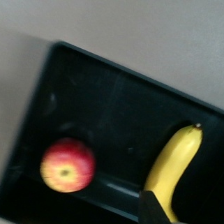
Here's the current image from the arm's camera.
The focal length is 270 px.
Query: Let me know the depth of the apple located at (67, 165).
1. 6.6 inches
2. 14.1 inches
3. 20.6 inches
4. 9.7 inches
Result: 2
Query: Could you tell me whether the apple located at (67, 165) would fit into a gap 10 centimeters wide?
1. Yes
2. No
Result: 1
